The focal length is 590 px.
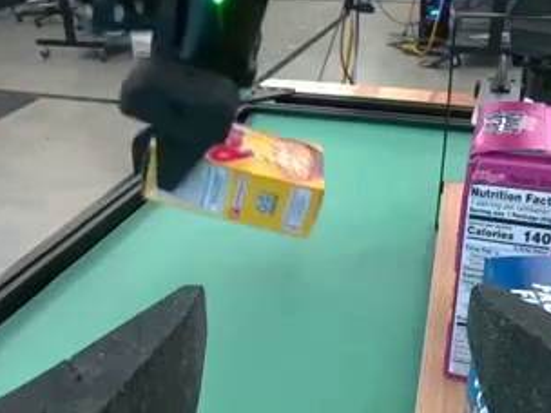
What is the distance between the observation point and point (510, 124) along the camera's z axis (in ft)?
0.858

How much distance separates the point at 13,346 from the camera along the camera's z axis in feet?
1.292

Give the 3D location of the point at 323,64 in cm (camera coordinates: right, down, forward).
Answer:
(25.3, -74.4, 307.5)

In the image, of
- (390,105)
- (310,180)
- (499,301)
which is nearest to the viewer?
(499,301)

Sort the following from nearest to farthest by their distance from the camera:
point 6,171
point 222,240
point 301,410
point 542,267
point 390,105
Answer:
1. point 542,267
2. point 301,410
3. point 222,240
4. point 390,105
5. point 6,171

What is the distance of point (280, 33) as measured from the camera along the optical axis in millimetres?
3557

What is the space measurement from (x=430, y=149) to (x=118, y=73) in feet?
9.682

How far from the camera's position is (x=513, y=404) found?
8.7cm

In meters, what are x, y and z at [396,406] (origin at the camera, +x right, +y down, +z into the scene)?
(0.070, 0.116, 0.337)

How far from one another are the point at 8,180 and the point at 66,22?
1714mm

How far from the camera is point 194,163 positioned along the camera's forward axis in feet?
1.215

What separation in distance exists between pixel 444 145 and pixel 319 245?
0.713 feet

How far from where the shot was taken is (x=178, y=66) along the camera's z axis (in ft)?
1.146

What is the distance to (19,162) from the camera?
235.8 cm

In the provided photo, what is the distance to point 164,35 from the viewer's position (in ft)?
1.148

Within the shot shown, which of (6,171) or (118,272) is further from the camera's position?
(6,171)

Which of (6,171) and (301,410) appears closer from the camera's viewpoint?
(301,410)

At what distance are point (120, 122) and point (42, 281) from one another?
2348mm

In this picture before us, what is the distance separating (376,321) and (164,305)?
0.324 m

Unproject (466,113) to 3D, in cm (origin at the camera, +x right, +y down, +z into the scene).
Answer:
(22.5, -11.0, 68.7)

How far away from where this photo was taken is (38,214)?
1.987m

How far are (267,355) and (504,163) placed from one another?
0.680 feet

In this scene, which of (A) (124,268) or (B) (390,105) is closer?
(A) (124,268)
